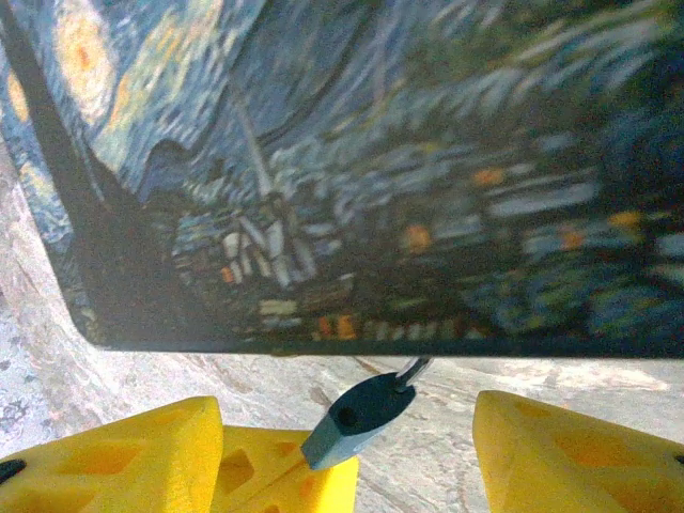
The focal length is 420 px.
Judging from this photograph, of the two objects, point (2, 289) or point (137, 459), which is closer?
point (137, 459)

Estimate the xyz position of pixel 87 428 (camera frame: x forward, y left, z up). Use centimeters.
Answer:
(40.9, 25.4, -17.0)

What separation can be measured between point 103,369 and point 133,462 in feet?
1.051

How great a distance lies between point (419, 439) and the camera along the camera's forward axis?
0.152 metres

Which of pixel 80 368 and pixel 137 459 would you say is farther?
pixel 80 368

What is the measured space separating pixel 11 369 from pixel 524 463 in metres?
0.636

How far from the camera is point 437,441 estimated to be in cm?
14.7

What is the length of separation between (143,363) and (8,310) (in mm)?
368

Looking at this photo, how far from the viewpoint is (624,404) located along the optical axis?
0.350 ft

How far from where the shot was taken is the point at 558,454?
64mm

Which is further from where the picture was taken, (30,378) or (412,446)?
(30,378)

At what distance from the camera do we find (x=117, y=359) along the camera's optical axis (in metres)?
0.312

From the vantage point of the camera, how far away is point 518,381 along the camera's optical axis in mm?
123

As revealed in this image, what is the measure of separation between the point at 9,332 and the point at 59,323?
222 mm

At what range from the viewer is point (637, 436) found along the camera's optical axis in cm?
6.9

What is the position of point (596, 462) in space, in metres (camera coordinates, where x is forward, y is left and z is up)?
(0.073, -0.045, -0.036)

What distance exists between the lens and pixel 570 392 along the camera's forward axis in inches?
4.50
